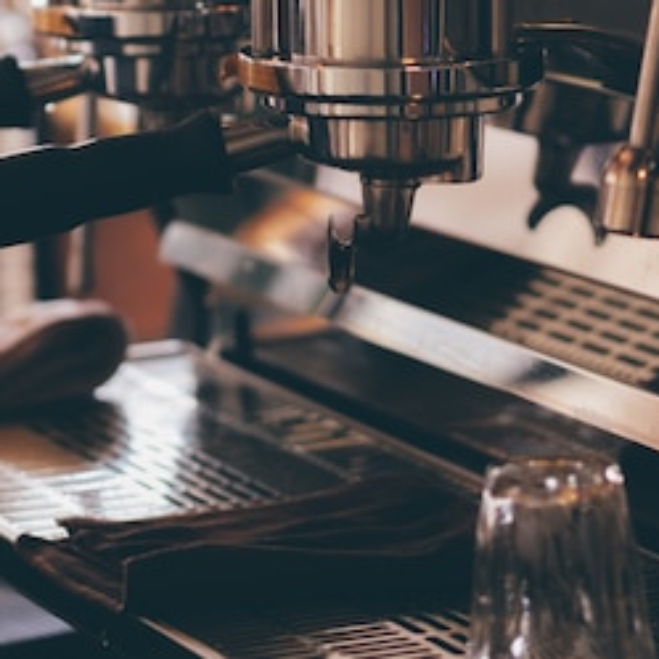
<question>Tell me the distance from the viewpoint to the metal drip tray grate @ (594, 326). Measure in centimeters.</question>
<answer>139 cm</answer>
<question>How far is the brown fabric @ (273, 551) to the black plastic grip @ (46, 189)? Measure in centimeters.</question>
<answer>17 cm</answer>
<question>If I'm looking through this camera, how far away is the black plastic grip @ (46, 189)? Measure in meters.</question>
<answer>1.19 m</answer>
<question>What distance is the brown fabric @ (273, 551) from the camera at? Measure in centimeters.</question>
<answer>127 cm</answer>
